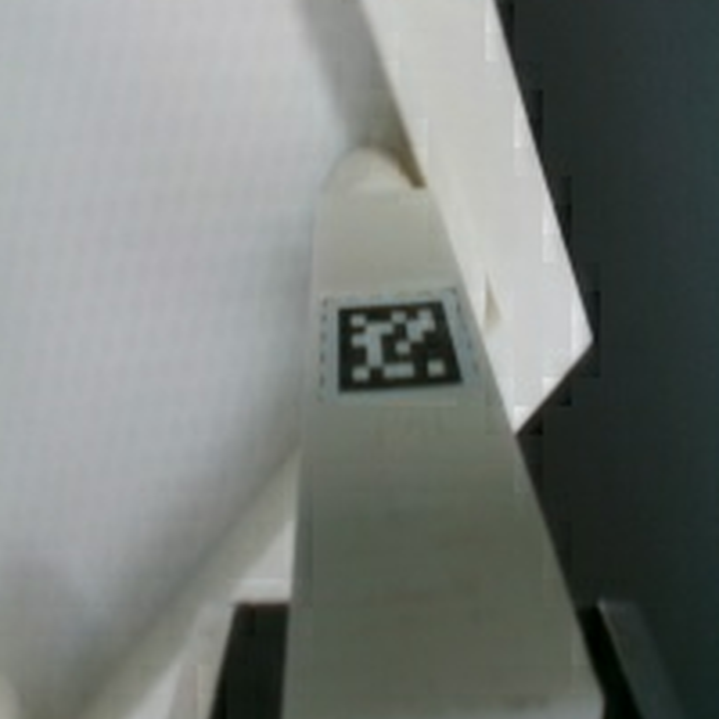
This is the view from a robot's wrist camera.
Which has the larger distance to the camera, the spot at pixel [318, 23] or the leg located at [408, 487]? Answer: spot at pixel [318, 23]
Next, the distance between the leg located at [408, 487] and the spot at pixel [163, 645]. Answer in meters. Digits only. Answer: 0.138
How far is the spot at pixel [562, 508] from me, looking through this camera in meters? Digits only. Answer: 0.207
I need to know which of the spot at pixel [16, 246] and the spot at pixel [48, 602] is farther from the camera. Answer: spot at pixel [48, 602]
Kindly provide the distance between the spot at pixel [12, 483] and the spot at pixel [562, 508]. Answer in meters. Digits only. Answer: 0.187
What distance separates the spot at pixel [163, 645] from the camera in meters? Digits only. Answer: 0.189
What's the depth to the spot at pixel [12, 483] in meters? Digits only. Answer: 0.186
